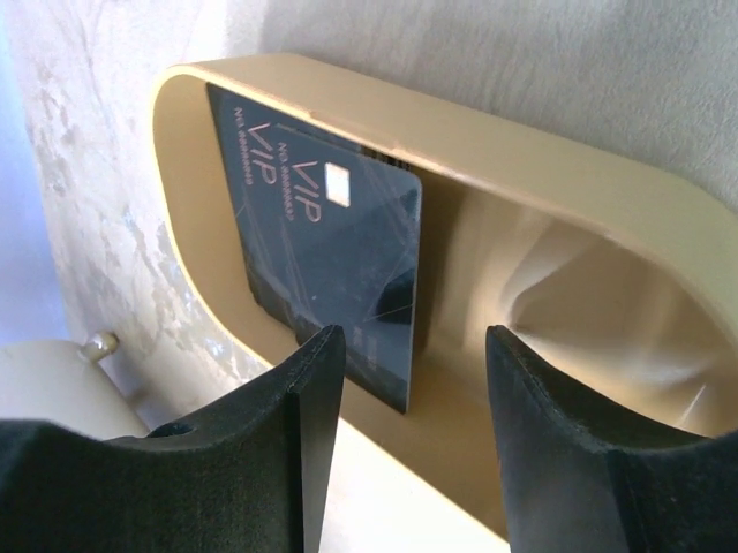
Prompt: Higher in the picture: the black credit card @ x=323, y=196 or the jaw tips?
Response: The black credit card @ x=323, y=196.

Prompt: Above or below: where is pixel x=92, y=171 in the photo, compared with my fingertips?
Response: Above.

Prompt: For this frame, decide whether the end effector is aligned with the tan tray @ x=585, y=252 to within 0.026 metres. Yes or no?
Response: No.

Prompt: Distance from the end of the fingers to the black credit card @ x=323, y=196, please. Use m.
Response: 0.048 metres.

